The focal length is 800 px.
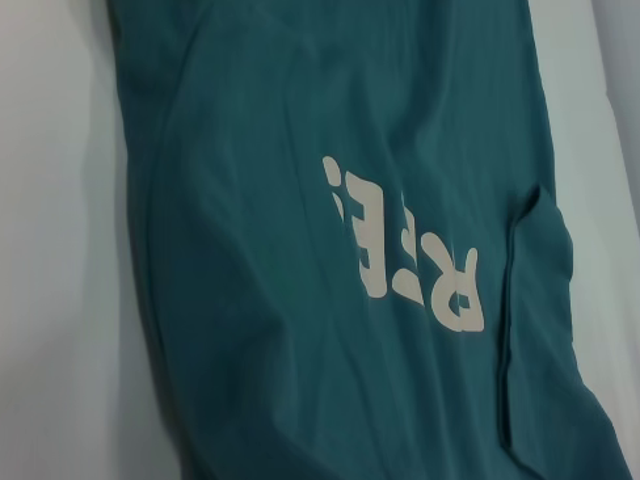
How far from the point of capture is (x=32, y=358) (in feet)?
0.68

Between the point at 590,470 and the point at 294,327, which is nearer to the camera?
the point at 294,327

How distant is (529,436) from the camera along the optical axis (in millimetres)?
470

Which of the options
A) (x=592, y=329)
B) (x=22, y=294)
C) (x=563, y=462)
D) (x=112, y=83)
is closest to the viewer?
(x=22, y=294)

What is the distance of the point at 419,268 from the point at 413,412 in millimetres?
75

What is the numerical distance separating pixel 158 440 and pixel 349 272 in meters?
0.12

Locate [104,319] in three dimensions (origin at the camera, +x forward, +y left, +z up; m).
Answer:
(0.232, 0.063, -0.023)

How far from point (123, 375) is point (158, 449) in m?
0.03

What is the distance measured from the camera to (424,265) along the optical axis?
401mm

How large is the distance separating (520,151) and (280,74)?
0.30 m

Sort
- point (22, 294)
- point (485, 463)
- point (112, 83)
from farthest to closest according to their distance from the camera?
1. point (485, 463)
2. point (112, 83)
3. point (22, 294)

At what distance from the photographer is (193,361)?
0.25 metres

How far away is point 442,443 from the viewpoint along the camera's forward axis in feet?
1.22

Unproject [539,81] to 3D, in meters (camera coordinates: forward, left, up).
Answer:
(0.640, -0.172, 0.124)

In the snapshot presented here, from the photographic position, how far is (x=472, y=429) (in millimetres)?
404

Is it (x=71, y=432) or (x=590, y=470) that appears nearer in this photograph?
(x=71, y=432)

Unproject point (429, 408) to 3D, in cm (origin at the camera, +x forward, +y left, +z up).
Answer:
(36.7, -5.0, -7.7)

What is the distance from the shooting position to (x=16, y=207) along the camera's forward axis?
0.21 m

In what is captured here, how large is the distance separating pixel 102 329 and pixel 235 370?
0.04 m

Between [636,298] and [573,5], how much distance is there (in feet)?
1.06

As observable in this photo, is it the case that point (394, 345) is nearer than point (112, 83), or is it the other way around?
point (112, 83)

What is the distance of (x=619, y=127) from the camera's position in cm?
97.0

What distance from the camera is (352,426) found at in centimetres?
30.4
